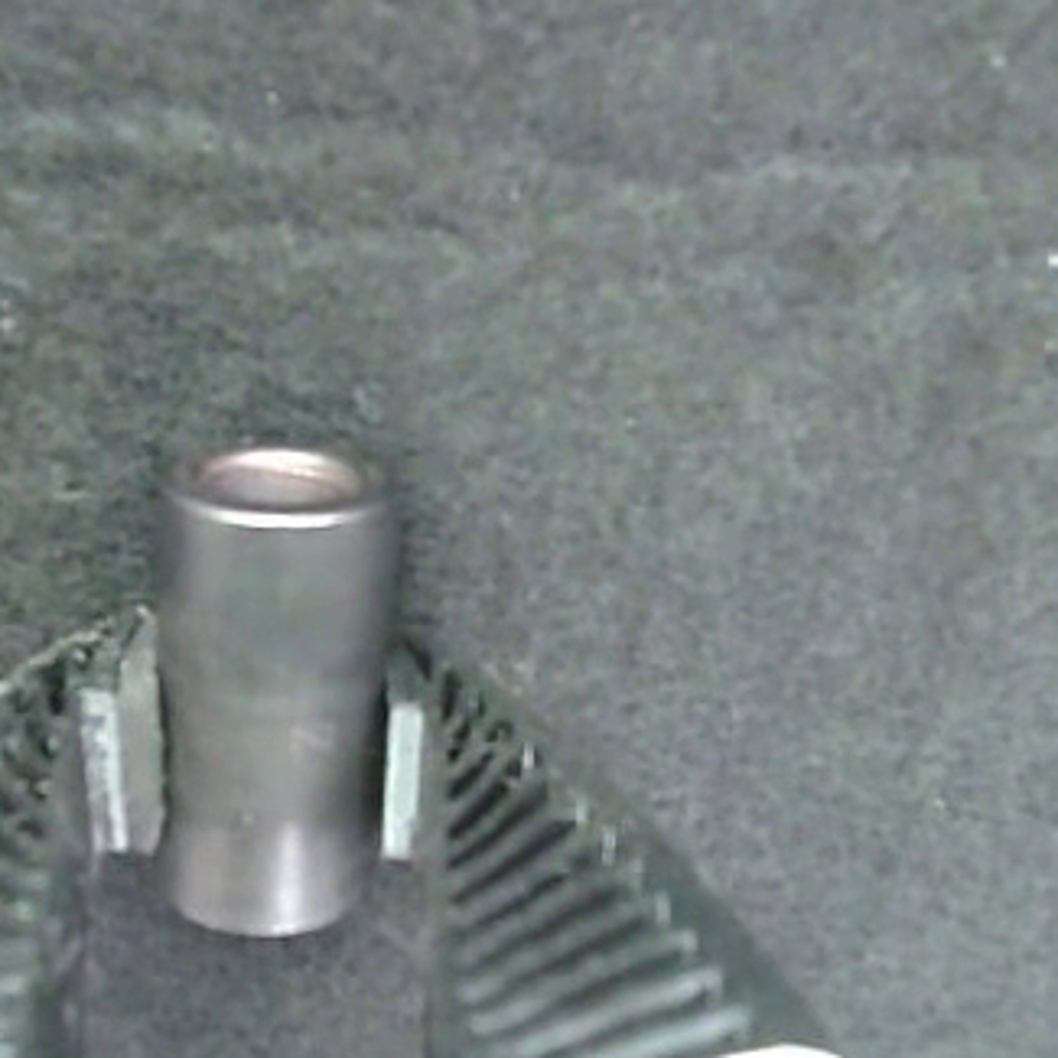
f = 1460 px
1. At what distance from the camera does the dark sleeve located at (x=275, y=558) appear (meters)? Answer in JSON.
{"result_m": 0.103}
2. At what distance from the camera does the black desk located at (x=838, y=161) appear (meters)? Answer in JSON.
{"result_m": 0.106}
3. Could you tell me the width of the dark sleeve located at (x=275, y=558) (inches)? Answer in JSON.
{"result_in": 0.6}
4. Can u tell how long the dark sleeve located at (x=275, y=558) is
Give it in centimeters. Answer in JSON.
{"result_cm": 3.8}
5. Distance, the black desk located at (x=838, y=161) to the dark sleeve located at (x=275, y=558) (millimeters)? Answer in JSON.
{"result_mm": 49}
